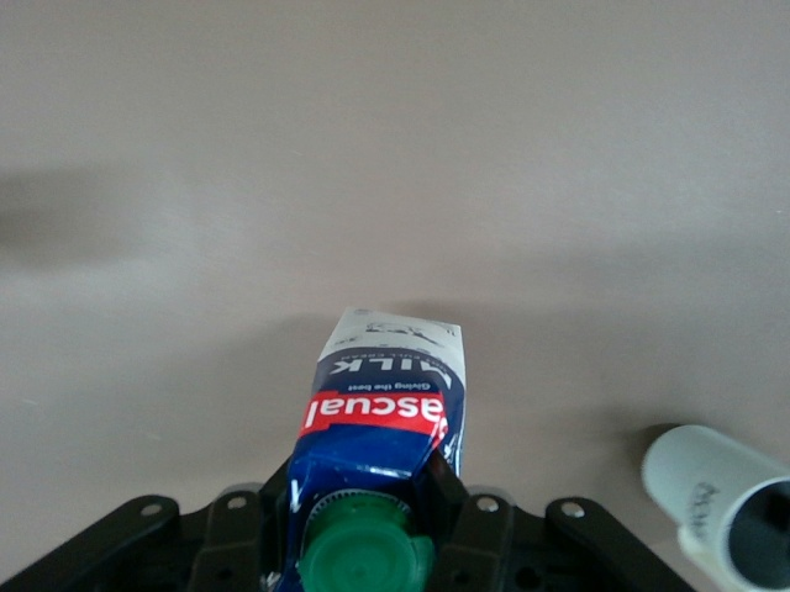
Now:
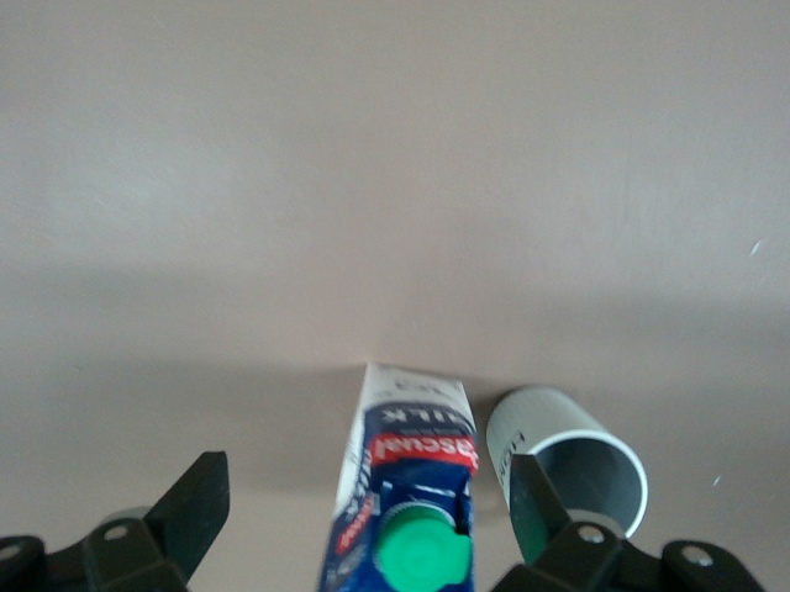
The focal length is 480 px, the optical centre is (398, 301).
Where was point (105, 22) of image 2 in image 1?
[250, 162]
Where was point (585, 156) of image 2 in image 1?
[692, 210]
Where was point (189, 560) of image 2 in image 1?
on the gripper
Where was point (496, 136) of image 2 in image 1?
[614, 206]
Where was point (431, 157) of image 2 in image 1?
[560, 234]
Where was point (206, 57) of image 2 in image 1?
[347, 178]
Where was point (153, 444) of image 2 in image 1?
hidden
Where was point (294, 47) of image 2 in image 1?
[426, 157]
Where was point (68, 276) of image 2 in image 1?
[243, 397]
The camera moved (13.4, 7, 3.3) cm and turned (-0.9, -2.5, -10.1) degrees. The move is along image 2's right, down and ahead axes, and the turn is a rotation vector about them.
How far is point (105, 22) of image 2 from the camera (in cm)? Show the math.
In image 1: (250, 162)
Lens distortion: small
Corrected for the turn = (250, 162) rotated by (0.9, 2.5, 10.1) degrees = (299, 134)
Shift in x = 299 − 105 = 194 px
Pixels from centre = 299 − 398 = -99 px
Depth = (focal length × move right − pixels from centre × move ahead) ÷ shift = (480 × 13.4 − (-99) × 3.3) ÷ 194 = (6432 − (-326.7)) ÷ 194 = 6758.7 ÷ 194 = 34.8 cm
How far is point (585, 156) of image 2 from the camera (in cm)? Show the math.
In image 1: (692, 210)
Lens distortion: small
Corrected for the turn = (692, 210) rotated by (0.9, 2.5, 10.1) degrees = (735, 256)
Shift in x = 735 − 585 = 150 px
Pixels from centre = 735 − 398 = 337 px
Depth = (focal length × move right − pixels from centre × move ahead) ÷ shift = (480 × 13.4 − 337 × 3.3) ÷ 150 = (6432 − 1112.1) ÷ 150 = 5319.9 ÷ 150 = 35.5 cm
